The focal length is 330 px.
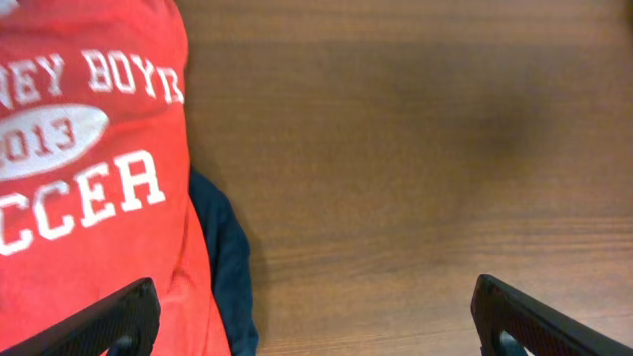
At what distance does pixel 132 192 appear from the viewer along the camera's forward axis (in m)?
0.296

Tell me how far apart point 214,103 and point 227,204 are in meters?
0.116

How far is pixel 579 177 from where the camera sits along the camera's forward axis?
0.383 m

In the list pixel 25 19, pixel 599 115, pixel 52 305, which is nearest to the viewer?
pixel 52 305

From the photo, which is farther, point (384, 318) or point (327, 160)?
point (327, 160)

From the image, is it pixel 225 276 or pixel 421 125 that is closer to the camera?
pixel 225 276

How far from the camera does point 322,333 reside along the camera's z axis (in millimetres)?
305

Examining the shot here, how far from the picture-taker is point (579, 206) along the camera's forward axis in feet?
1.224

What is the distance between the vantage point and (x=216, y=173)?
335 mm

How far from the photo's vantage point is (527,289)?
33.9 cm

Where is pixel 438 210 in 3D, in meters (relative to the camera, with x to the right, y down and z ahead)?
(0.133, 0.035, 0.352)

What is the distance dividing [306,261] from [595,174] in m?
0.364

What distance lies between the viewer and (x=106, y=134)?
307 mm

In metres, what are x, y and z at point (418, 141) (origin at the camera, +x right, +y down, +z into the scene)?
(0.117, -0.042, 0.371)

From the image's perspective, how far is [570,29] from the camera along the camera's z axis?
446 millimetres

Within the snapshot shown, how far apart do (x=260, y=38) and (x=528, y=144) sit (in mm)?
346

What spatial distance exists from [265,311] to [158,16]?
0.322 meters

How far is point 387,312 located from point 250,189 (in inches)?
7.22

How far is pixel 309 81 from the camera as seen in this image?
1.234 ft

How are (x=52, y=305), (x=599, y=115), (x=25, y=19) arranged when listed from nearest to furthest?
1. (x=52, y=305)
2. (x=25, y=19)
3. (x=599, y=115)

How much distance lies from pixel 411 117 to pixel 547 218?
19.2cm

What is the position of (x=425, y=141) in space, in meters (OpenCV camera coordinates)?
(0.125, -0.042, 0.372)

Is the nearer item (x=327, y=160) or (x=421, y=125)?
(x=327, y=160)
